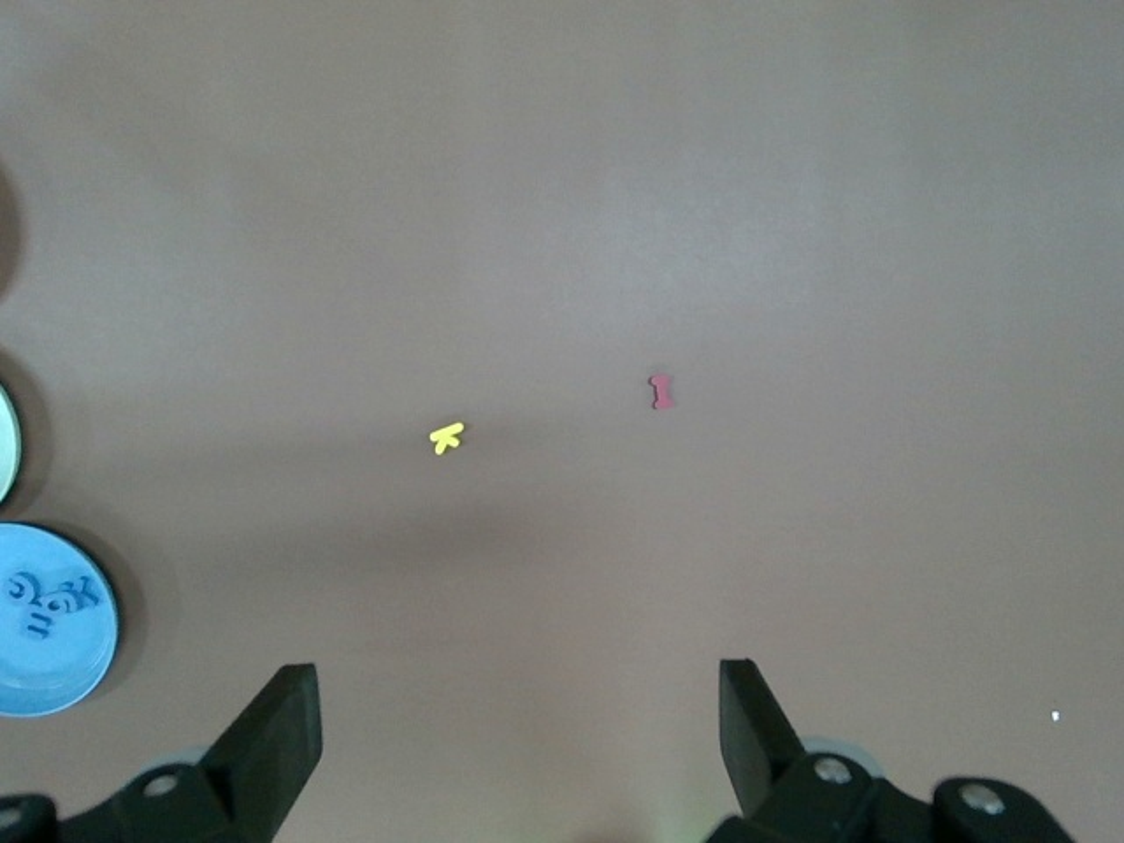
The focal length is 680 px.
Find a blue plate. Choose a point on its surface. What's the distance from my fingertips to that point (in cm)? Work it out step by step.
Where the fingertips would meet: pixel (521, 671), depth ≈ 16.4 cm
Blue plate: pixel (53, 677), depth ≈ 68.5 cm
Ahead = object depth - fingertip depth = 68.5 - 16.4 = 52.1 cm
Right of the fingertips ≈ -51.0 cm
Down from the fingertips ≈ 19.7 cm
Distance = √(ahead² + right² + down²) = √(52.1² + (-51.0)² + 19.7²) = 75.5 cm
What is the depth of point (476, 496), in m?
0.664
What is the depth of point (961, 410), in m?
0.647
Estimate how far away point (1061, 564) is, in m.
0.669
